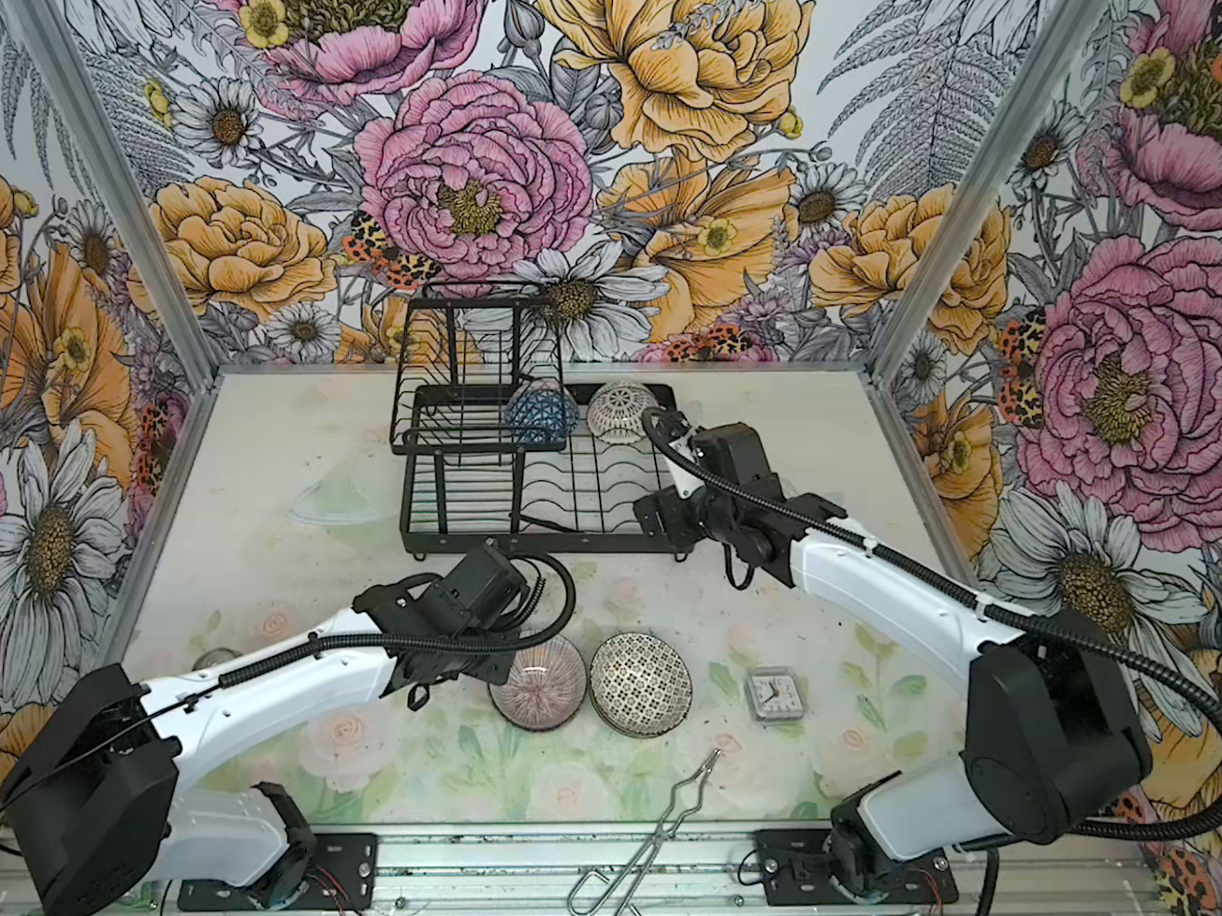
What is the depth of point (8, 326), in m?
0.80
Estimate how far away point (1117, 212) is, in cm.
79.6
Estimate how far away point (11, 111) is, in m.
0.80
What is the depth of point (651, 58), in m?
0.89
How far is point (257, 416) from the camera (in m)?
1.18
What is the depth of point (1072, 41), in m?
0.84
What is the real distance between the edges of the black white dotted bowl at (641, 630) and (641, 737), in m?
0.12
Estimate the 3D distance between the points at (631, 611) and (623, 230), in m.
0.56
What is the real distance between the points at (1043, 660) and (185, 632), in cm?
91.8
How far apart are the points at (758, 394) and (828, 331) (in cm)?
16.9
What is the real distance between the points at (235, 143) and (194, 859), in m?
0.85
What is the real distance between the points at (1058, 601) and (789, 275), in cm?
57.9
